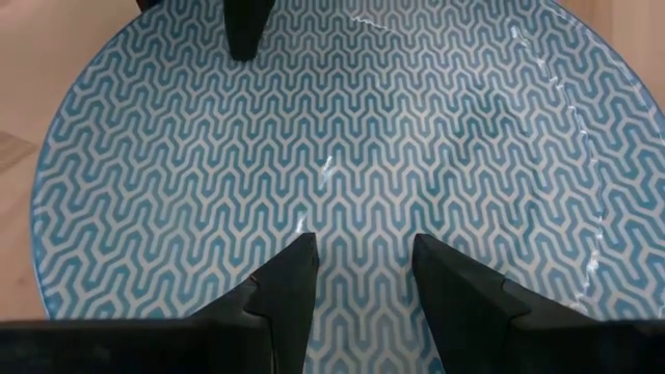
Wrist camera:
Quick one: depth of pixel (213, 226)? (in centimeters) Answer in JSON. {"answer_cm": 11.5}
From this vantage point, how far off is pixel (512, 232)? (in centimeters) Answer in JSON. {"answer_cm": 11.6}
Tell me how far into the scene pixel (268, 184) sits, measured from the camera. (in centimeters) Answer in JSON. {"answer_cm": 12.1}
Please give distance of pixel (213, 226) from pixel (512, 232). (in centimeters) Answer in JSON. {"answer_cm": 10.3}
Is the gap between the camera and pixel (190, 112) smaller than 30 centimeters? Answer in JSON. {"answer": true}
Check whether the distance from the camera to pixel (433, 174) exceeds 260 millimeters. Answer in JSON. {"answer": false}
